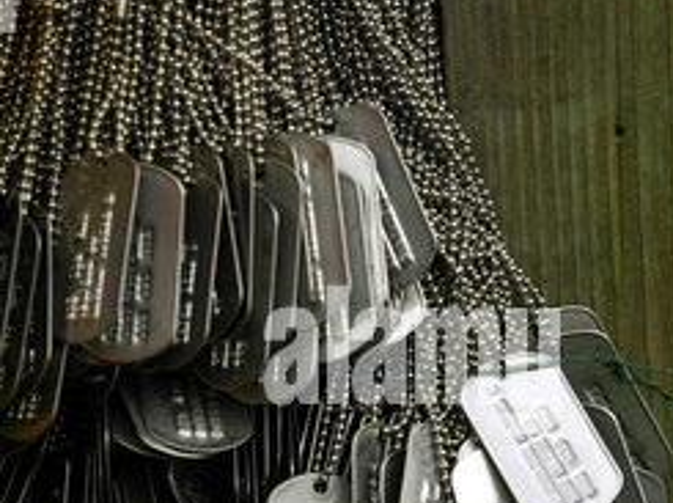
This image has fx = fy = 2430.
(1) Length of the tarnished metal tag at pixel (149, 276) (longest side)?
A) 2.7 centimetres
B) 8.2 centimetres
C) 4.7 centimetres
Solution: C
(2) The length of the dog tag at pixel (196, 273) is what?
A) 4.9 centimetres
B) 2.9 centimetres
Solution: A
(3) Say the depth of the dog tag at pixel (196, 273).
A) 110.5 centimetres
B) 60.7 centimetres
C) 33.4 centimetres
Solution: B
